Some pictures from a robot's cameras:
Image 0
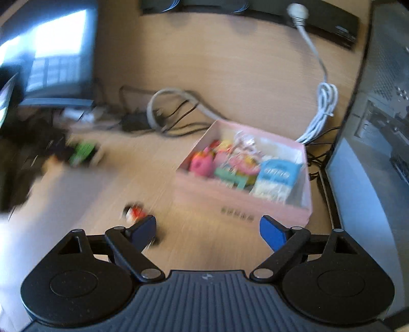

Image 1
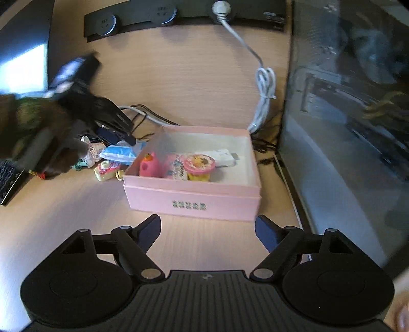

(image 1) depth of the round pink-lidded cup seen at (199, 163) Approximately 33.1 centimetres.
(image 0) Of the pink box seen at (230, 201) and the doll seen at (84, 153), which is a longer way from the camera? The doll.
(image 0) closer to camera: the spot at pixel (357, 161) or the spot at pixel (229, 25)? The spot at pixel (357, 161).
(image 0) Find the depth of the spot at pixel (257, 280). Approximately 5.3 centimetres.
